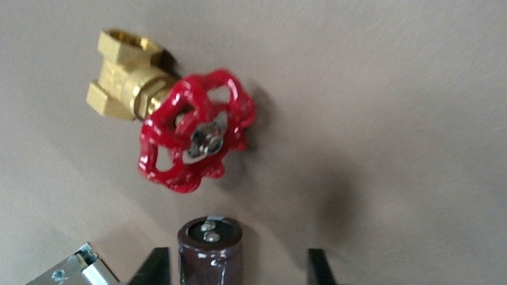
Which vertical direction in the frame gets the dark brown capacitor over to the red valve? Up.
From the camera's perspective, does the hand sit right or left of the dark brown capacitor? Right.
